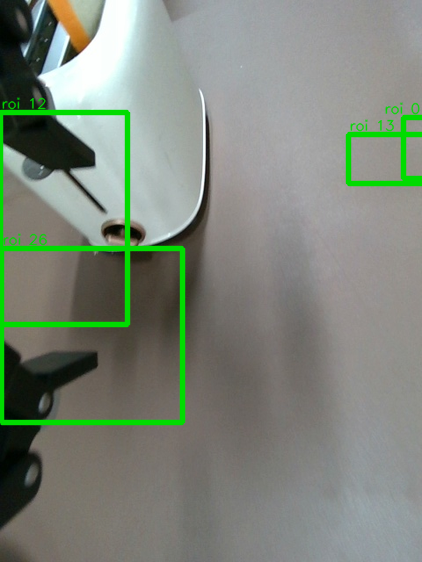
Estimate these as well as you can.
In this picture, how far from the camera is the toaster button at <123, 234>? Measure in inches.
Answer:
12.2in
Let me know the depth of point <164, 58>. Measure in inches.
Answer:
11.4in
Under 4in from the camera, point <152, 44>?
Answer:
No
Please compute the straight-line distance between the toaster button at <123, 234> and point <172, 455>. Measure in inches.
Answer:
7.5in
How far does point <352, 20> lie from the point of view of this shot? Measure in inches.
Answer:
15.8in
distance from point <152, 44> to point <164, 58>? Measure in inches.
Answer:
1.0in
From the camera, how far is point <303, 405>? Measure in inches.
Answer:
9.6in
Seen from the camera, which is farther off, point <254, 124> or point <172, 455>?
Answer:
Point <254, 124>
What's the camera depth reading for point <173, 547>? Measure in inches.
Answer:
9.1in
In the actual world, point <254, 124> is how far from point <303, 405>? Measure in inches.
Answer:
11.8in
